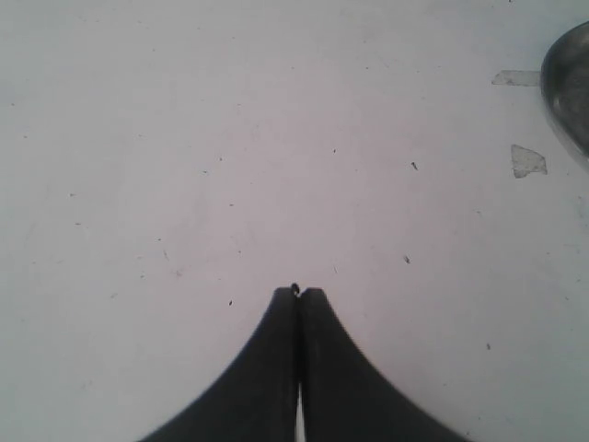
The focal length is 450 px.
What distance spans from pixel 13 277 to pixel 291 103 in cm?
23.6

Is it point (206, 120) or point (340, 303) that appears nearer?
point (340, 303)

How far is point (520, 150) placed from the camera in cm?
32.2

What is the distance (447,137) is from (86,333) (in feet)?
0.895

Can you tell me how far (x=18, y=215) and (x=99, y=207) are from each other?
2.25 inches

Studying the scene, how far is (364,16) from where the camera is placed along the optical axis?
456 millimetres

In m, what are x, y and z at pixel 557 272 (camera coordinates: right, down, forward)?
(0.153, 0.041, 0.264)

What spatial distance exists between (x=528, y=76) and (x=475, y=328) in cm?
22.8

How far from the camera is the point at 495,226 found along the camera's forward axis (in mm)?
286

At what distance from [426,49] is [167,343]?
32.7cm

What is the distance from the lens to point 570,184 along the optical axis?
30.1 cm

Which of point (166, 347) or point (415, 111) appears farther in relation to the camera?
point (415, 111)

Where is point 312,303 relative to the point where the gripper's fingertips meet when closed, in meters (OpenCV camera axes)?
(0.003, -0.008, -0.015)

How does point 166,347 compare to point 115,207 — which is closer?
point 166,347

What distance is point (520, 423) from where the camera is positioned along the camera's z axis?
21.7 cm

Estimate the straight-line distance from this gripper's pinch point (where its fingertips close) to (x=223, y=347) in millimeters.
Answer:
145

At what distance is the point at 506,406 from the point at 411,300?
67 mm

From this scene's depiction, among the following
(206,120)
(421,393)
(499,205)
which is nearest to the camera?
(421,393)

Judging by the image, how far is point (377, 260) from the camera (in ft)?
0.911

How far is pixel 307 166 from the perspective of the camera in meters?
0.332

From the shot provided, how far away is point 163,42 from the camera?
0.461m

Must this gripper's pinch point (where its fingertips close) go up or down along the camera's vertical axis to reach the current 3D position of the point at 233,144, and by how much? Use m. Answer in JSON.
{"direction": "up", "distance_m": 0.076}

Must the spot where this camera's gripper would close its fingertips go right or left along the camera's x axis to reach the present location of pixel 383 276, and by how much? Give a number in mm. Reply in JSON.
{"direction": "right", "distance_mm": 52}

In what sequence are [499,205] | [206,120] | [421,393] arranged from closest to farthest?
1. [421,393]
2. [499,205]
3. [206,120]

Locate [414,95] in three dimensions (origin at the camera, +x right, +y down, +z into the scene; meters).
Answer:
(0.099, -0.086, 0.371)

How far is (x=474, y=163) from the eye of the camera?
0.319 meters

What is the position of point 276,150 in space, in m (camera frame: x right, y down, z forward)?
(-0.013, -0.038, 0.346)
